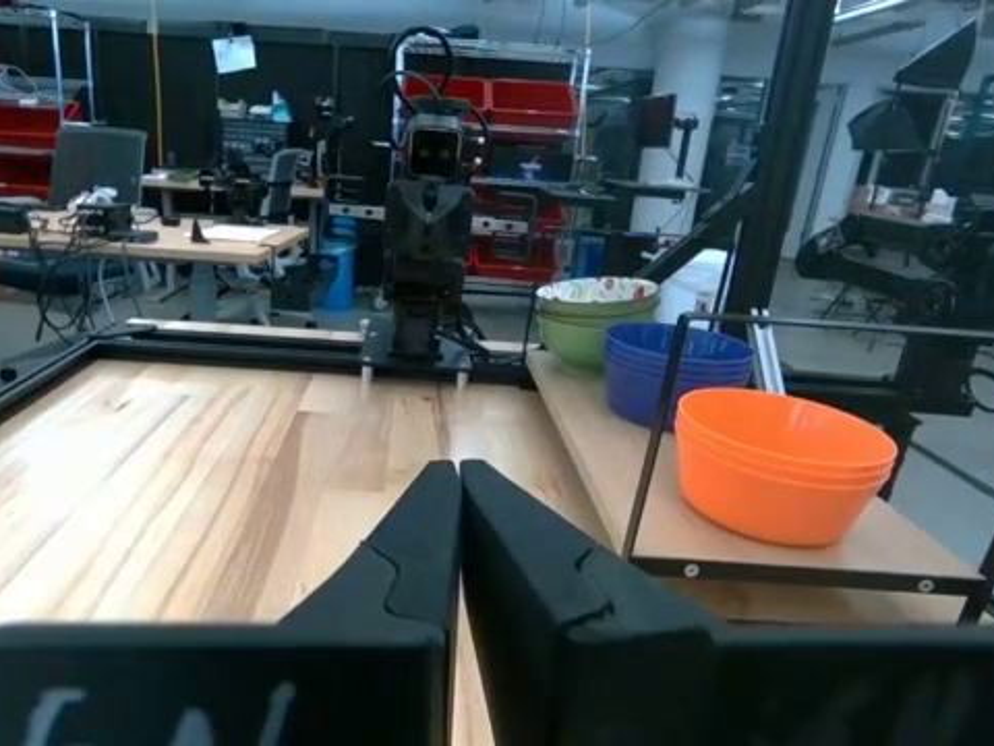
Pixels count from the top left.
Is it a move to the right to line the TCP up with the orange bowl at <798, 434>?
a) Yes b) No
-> a)
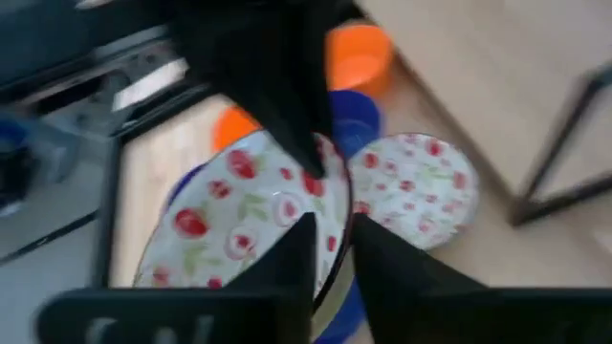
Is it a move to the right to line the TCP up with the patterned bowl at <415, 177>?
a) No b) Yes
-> b)
